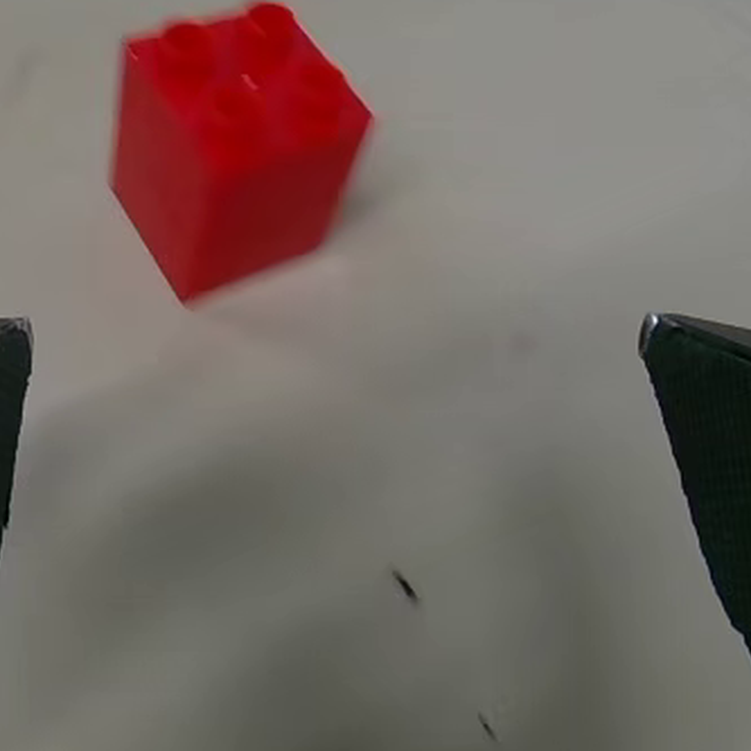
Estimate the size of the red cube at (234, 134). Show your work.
Actual span ≈ 4.4 cm
Opposite edges: (187, 21), (287, 260)
Apparent span = √((287 - 187)² + (260 - 21)²) = 259 px
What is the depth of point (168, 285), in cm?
15.5
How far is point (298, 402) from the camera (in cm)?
14.5
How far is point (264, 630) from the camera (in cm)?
11.8
